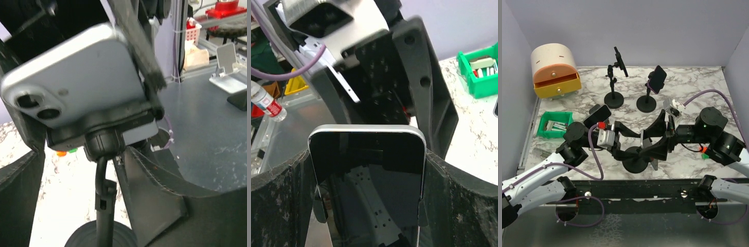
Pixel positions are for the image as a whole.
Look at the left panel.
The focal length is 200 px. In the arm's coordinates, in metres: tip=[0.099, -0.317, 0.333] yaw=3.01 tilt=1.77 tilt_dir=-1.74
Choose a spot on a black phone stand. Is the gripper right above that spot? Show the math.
Black phone stand: pixel (105, 206)
Going straight down, the gripper lands at: (84, 151)
Gap right in the picture: about 0.006 m
Gap up in the picture: about -0.018 m
Picture right, in the arm's axes = (cos(yaw), sin(yaw)) = (cos(3.01), sin(3.01)) = (-0.991, 0.131)
Picture up, in the arm's axes = (-sin(yaw), cos(yaw)) = (-0.131, -0.991)
Move = gap right * picture right + gap up * picture up = 0.006 * (-0.991, 0.131) + (-0.018) * (-0.131, -0.991) = (-0.004, 0.019) m
Target = tip + move = (0.099, -0.317) + (-0.004, 0.019) = (0.095, -0.298) m
Length of the move = sqrt((-0.004)^2 + 0.019^2) = 0.019 m
Lined up (within 0.02 m)? 0.019 < 0.02, so yes
